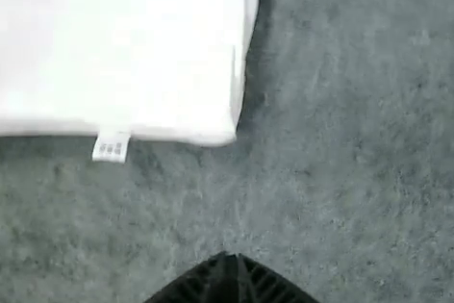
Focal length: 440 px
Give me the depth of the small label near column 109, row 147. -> 21.4 centimeters.
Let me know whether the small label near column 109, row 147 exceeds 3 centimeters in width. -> No.
